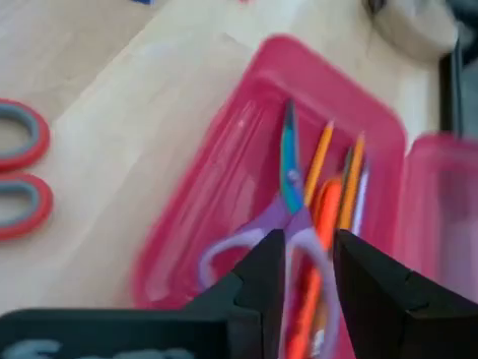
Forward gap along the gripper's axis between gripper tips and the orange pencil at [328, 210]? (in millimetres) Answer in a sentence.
The gripper's remaining advance to be level with the orange pencil at [328, 210] is 111 millimetres.

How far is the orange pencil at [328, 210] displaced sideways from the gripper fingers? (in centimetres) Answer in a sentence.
To line the gripper up with the orange pencil at [328, 210], it needs to move 2.5 centimetres right.

